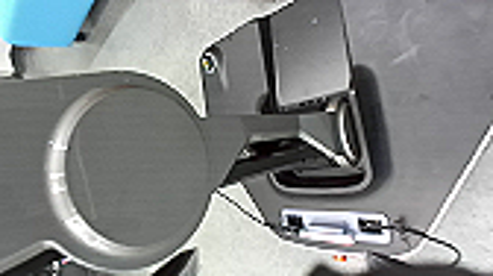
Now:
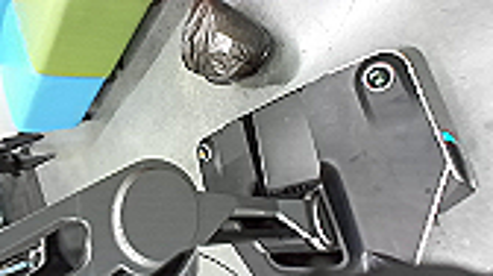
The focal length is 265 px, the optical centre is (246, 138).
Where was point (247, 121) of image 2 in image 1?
[264, 25]
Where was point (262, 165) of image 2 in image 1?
[276, 77]
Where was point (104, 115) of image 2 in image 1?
[98, 37]
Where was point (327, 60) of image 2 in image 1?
out of view
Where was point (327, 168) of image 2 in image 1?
[360, 74]
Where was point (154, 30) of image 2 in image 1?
out of view
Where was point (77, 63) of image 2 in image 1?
out of view
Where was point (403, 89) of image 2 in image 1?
out of view
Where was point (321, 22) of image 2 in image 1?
out of view
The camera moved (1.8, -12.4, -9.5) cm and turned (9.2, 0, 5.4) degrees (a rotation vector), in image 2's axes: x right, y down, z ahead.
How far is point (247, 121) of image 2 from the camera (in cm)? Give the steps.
In image 1: (264, 25)
Lens distortion: small
With the camera's turn undone = (264, 25) rotated by (-9.2, 0, -5.4) degrees = (255, 71)
Parallax in y = 71 − 121 = -50 px
Pixels from centre = 71 − 138 = -67 px
Depth = (focal length × move down − pixels from centre × move ahead) ÷ parallax = (265 × (-12.4) − (-67) × (-9.5)) ÷ (-50) = (-3286 − 636.5) ÷ (-50) = -3922.5 ÷ (-50) = 78.5 cm
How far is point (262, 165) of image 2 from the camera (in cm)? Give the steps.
In image 1: (276, 77)
Lens distortion: small
With the camera's turn undone = (276, 77) rotated by (-9.2, 0, -5.4) degrees = (272, 118)
Parallax in y = 118 − 165 = -47 px
Pixels from centre = 118 − 138 = -20 px
Depth = (focal length × move down − pixels from centre × move ahead) ÷ parallax = (265 × (-12.4) − (-20) × (-9.5)) ÷ (-47) = (-3286 − 190) ÷ (-47) = -3476 ÷ (-47) = 74.0 cm
